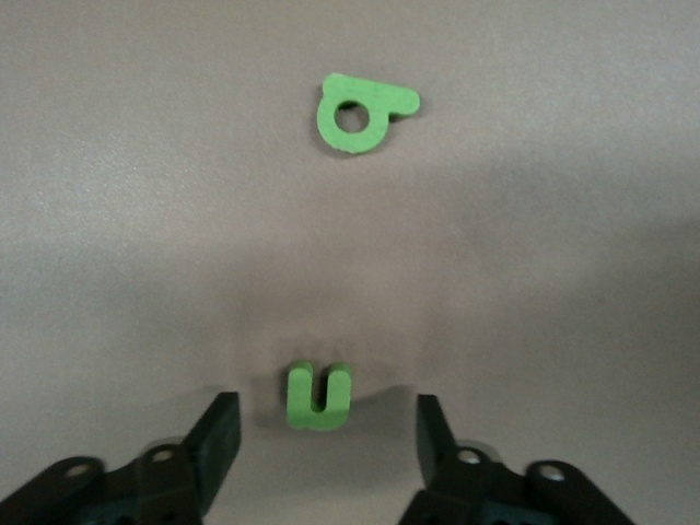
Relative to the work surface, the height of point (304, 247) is 0.0 cm.
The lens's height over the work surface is 15.4 cm.
